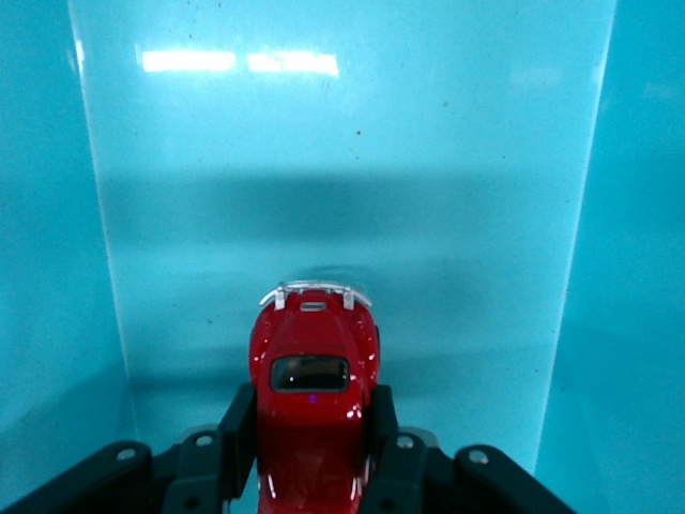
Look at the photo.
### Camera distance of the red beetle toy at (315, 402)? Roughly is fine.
13 cm

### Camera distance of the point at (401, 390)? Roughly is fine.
22 cm

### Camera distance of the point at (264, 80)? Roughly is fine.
16 cm

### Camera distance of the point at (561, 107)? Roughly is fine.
18 cm

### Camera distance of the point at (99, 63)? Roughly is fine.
15 cm

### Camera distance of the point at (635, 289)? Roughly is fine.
17 cm

